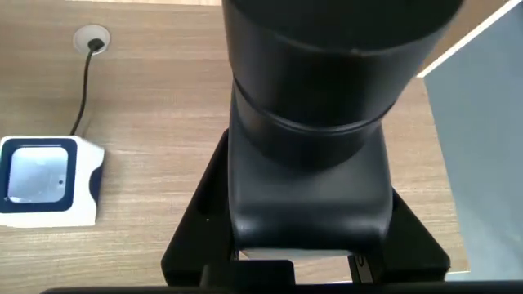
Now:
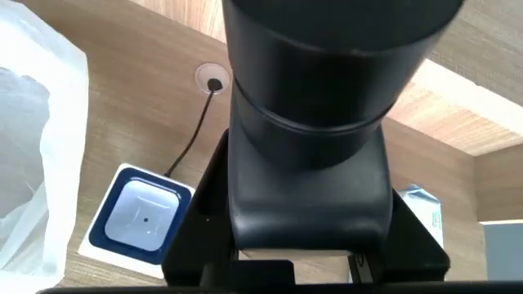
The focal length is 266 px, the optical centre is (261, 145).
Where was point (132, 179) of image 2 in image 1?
[18, 147]
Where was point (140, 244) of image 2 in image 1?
[46, 199]
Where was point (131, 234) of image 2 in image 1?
[31, 195]
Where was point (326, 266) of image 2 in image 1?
hidden
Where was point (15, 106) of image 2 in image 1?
out of view
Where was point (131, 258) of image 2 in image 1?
[37, 214]
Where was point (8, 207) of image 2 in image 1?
out of view
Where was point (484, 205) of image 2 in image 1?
[427, 64]
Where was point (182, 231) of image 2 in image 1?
on the gripper
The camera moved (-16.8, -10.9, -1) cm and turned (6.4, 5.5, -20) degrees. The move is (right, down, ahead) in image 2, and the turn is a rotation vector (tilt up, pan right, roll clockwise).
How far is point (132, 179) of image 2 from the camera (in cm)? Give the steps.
Match in image 1: (18, 147)
Lens distortion: too large to triangulate
Estimated depth ≈ 30.1 cm
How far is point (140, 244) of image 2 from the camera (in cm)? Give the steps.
Match in image 1: (46, 199)
Lens distortion: too large to triangulate
Estimated depth ≈ 29.0 cm
